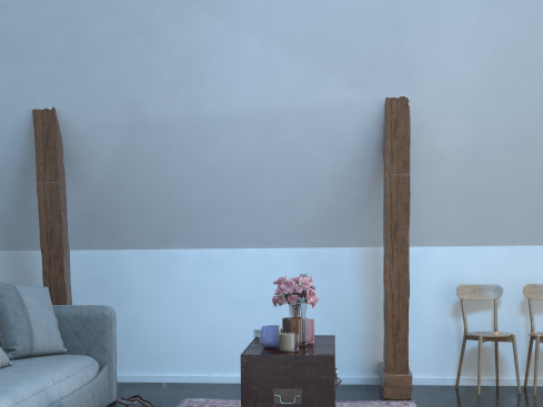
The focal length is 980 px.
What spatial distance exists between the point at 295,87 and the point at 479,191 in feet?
4.67

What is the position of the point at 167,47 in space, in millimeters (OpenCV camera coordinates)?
(-629, -937, 5937)

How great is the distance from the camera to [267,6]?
5.75 metres

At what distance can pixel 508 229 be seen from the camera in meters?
6.71

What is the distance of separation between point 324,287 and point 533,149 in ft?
5.44

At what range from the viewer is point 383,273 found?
6246 mm

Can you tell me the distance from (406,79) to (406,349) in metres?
1.69

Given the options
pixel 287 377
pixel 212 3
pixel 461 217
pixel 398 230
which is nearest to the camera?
pixel 287 377

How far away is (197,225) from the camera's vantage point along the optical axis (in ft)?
22.3

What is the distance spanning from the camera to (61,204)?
6332mm

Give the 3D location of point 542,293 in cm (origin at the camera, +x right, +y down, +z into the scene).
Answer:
(179, 60, 666)

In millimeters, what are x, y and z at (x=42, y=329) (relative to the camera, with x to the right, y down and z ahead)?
(-1335, 738, 5641)

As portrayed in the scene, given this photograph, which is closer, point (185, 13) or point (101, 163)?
point (185, 13)

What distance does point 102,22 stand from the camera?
5.85m

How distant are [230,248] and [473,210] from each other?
5.47 ft

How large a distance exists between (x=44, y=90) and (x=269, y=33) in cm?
147

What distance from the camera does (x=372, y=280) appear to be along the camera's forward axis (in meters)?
6.85

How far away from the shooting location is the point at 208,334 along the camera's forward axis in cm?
692

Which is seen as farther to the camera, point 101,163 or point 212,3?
point 101,163

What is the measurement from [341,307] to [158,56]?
2.18 m

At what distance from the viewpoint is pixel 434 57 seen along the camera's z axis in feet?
19.4

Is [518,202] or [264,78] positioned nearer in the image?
[264,78]

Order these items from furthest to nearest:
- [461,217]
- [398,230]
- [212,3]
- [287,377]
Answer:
[461,217] > [398,230] > [212,3] > [287,377]
